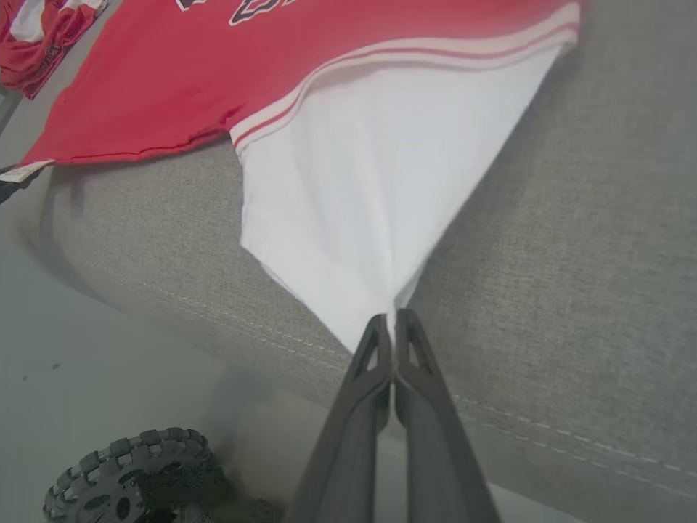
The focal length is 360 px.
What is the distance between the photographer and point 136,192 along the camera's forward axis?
9.64 inches

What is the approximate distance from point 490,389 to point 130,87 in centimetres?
31.6

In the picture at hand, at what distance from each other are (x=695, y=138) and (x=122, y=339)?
0.926 m

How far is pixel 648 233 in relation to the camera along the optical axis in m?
0.093

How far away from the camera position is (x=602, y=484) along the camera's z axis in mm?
90

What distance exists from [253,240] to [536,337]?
11.3 cm

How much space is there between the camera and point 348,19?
0.542 feet

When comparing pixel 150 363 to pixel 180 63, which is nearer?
pixel 180 63

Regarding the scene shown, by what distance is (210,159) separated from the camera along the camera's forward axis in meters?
0.207

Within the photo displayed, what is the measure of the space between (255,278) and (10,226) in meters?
0.351

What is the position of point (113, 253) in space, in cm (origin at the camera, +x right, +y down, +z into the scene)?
(-15.1, -0.5, 24.7)

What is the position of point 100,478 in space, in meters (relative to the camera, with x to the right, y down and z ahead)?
(-0.296, 0.260, 0.452)

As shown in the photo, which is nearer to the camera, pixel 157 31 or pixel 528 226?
pixel 528 226

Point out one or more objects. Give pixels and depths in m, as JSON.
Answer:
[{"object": "robot wheel", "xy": [135, 472], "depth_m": 0.467}]

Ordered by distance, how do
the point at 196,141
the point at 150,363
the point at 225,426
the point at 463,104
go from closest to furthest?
1. the point at 463,104
2. the point at 196,141
3. the point at 225,426
4. the point at 150,363

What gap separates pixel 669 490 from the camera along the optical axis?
0.260 feet

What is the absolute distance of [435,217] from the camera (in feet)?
0.383

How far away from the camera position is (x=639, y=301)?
0.091 meters
